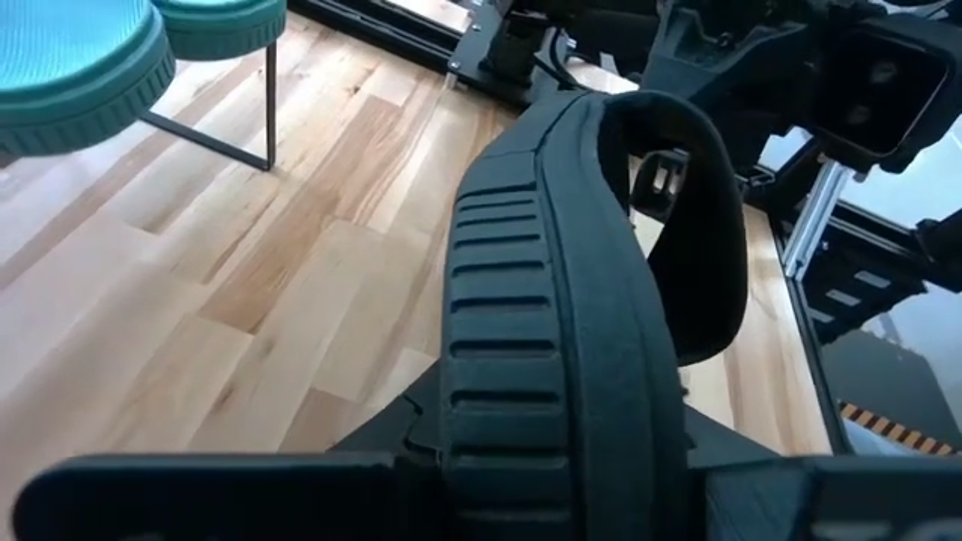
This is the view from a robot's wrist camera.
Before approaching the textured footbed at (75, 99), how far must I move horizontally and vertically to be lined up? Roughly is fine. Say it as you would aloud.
Left by fourteen centimetres / up by six centimetres.

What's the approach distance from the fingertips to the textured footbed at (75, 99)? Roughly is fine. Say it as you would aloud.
Six centimetres.

